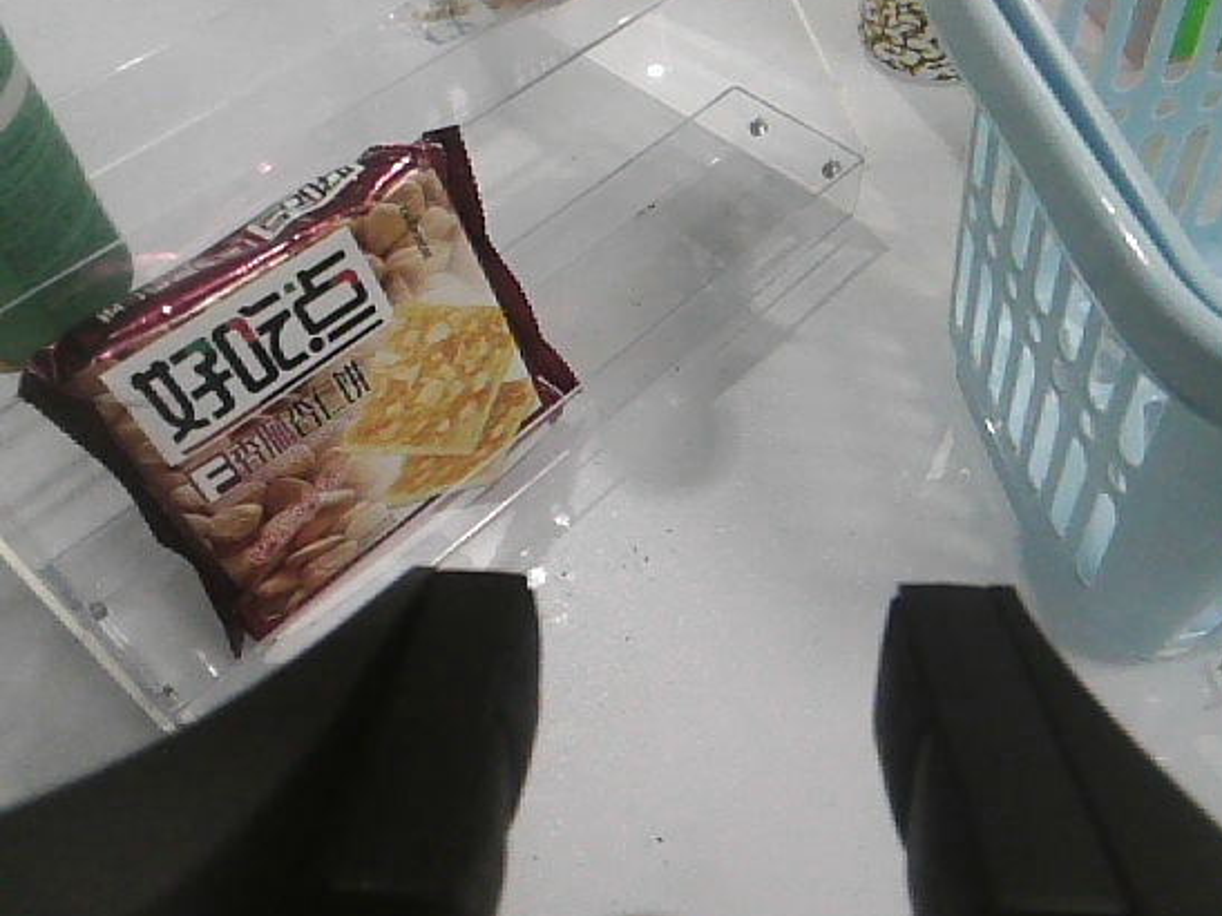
Input: How distant is the basket seen at (1194, 269) from the green bottle seen at (61, 253)? (in inches) Reply in plain English.
Output: A straight line from the green bottle seen at (61, 253) to the basket seen at (1194, 269) would be 11.7 inches long.
Input: Please tell me the depth of the maroon cracker packet as seen from the camera. (in inches) Reply in plain English.
Output: The image puts the maroon cracker packet at a depth of 13.5 inches.
Input: Need the closer of the green bottle seen at (61, 253) and the basket to the camera. Reply in plain English.
Output: Of the green bottle seen at (61, 253) and the basket, the lower depth value goes to the basket.
Input: Would you mind estimating how wide the maroon cracker packet is? (in inches) Reply in plain English.
Output: Edge to edge, the maroon cracker packet spans 5.4 inches.
